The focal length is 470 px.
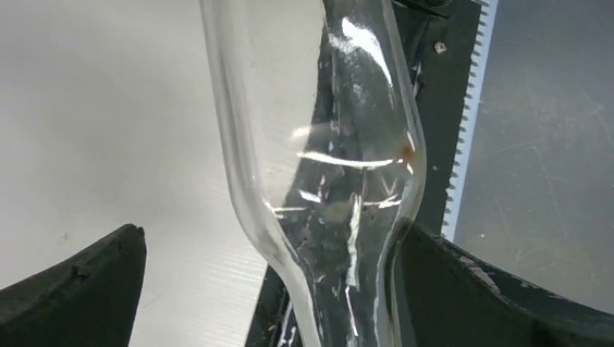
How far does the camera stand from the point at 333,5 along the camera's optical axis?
0.137m

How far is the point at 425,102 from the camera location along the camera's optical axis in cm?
42.1

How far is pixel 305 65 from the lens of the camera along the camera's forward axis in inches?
5.19

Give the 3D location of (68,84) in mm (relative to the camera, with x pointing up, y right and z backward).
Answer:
(64, -173, -328)

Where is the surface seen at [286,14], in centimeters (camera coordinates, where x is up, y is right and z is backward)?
(4.6, -0.6, -13.5)

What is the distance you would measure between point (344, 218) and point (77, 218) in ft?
0.839

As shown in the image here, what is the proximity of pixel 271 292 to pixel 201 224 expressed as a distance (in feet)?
0.242

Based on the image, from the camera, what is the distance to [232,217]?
0.354 metres

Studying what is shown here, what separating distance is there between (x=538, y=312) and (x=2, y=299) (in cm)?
9.7

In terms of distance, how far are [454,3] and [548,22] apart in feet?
0.363

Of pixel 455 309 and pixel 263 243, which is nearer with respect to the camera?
pixel 455 309

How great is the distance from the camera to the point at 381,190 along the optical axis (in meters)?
0.131

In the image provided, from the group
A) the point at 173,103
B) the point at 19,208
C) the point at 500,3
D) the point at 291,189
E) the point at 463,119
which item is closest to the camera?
the point at 291,189

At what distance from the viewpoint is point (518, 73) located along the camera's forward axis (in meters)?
0.461

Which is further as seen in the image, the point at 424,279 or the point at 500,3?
the point at 500,3

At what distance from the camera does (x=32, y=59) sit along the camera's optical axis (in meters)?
0.322

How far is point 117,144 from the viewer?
13.12 inches

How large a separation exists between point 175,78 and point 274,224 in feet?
0.853

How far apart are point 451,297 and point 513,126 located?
1.267 ft

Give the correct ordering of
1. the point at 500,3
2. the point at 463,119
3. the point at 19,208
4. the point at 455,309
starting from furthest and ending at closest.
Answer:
the point at 500,3
the point at 463,119
the point at 19,208
the point at 455,309

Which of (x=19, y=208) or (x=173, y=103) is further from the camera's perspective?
(x=173, y=103)

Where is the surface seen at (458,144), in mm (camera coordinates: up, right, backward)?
(26, 134, -426)

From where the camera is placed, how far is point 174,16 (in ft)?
1.184
